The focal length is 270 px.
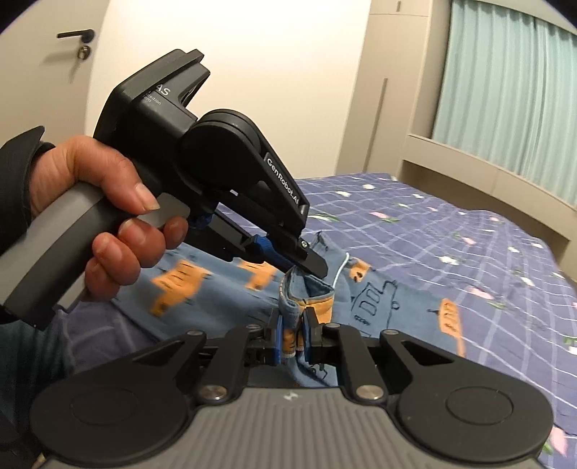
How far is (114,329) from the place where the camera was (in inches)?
7.42

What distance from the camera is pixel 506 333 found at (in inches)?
10.15

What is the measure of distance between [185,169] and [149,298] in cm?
14.3

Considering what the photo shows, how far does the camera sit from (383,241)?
0.508 meters

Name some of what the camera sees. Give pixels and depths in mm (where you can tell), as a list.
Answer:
- door (43, 83)
- pants (379, 307)
- headboard ledge (487, 170): 1330 mm

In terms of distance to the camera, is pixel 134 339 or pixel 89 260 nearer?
pixel 89 260

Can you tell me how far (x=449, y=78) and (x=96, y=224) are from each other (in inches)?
100.15

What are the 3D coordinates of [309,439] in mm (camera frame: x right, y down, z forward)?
(4, 37, 43)

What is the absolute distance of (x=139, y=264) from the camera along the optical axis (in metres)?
0.122

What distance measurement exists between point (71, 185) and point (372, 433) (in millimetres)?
163

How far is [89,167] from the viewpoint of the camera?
102 millimetres

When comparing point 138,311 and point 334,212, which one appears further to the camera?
point 334,212

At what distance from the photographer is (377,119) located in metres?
1.782

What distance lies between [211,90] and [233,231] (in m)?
1.337

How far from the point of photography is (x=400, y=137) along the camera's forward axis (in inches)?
66.86

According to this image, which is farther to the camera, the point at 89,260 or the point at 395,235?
the point at 395,235

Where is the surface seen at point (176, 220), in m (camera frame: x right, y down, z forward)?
(-0.065, -0.017, 0.142)

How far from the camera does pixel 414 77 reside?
1.479 meters
